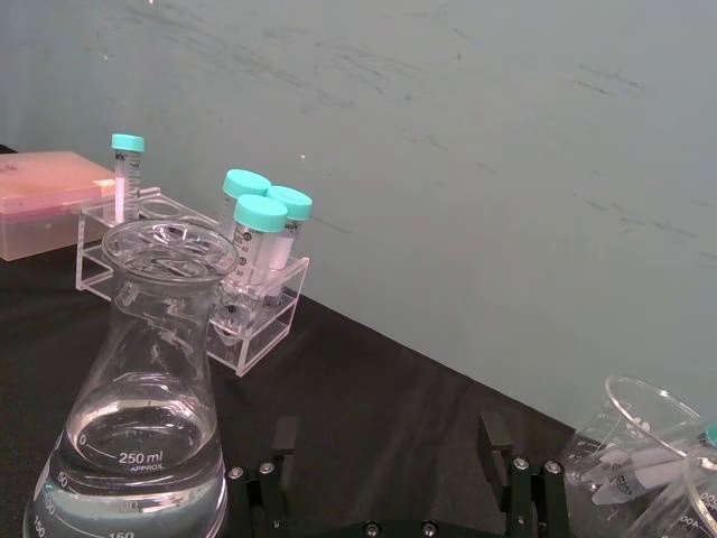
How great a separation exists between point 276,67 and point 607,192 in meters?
0.51

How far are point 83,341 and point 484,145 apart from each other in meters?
0.53

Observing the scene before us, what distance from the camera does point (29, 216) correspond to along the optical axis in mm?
346

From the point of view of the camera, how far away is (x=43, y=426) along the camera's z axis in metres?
0.26

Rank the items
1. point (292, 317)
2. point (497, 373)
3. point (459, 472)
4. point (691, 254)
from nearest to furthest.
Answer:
point (459, 472), point (292, 317), point (691, 254), point (497, 373)

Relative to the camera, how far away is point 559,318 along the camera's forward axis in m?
0.66

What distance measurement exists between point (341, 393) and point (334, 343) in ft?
0.18

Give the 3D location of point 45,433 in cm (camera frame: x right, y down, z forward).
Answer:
(-18.1, 9.5, 25.3)

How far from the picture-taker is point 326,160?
27.48 inches

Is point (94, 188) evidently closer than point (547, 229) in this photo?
Yes

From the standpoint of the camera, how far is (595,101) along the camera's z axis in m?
0.55

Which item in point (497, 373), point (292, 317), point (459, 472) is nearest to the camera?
point (459, 472)

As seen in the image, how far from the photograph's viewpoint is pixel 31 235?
355 mm

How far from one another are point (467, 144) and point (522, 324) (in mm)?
286

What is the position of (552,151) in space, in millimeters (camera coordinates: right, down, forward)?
(262, -158, 588)

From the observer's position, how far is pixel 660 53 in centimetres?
51.7

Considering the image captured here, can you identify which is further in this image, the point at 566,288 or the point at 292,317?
the point at 566,288

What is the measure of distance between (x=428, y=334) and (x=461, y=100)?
0.37 meters

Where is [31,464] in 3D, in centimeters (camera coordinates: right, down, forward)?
(-17.7, 10.6, 23.8)

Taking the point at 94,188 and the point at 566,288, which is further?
the point at 566,288

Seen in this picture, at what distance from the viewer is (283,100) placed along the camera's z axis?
688mm

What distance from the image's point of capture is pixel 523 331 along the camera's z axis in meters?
0.68

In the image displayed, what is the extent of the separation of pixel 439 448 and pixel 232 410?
158 mm
